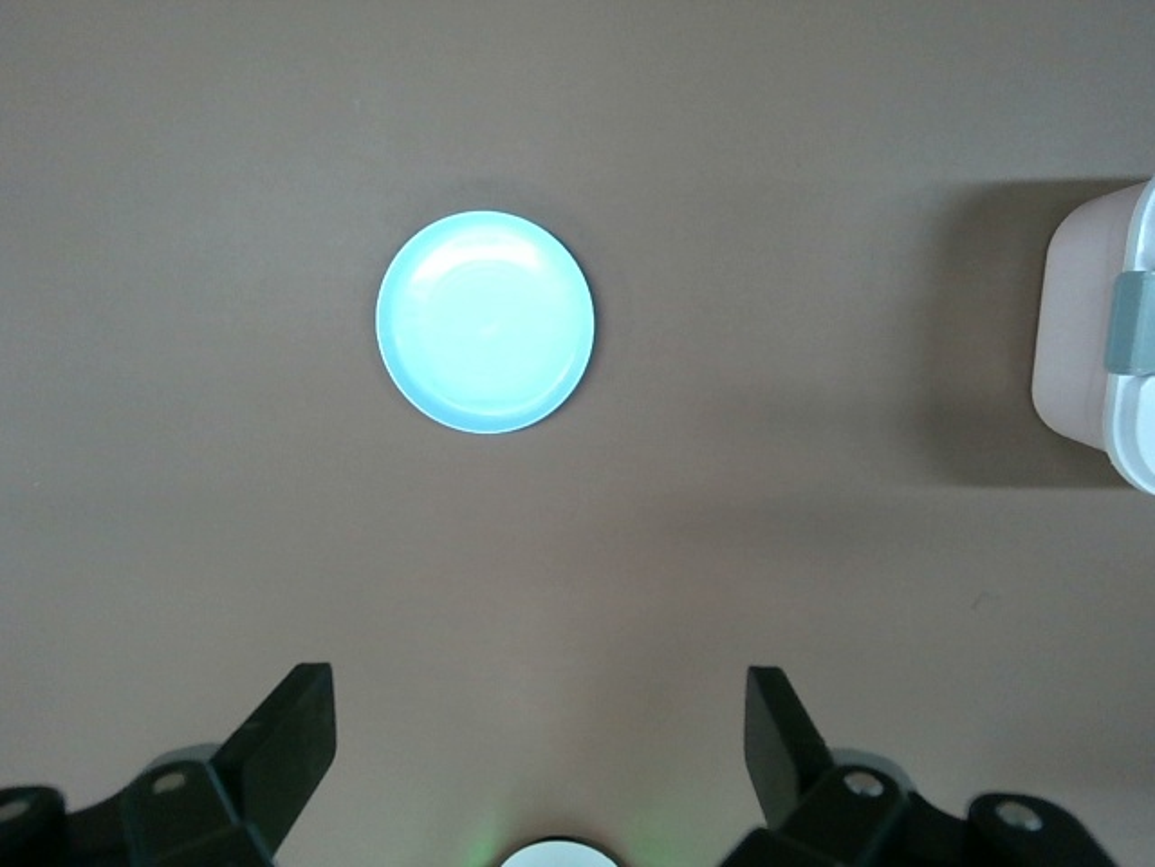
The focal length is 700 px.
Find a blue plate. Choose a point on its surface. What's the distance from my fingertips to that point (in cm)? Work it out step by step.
Where the fingertips would meet: at (539, 705), depth ≈ 16.4 cm
Blue plate: at (484, 324), depth ≈ 60.5 cm
Forward = object depth - fingertip depth = 60.5 - 16.4 = 44.1 cm
Right of the fingertips ≈ -7.5 cm
Down from the fingertips ≈ -16.3 cm
Total distance = √(forward² + right² + down²) = √(44.1² + (-7.5)² + (-16.3)²) = 47.6 cm
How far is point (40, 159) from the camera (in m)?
0.600
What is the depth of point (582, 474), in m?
0.632
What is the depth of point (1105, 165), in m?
0.565
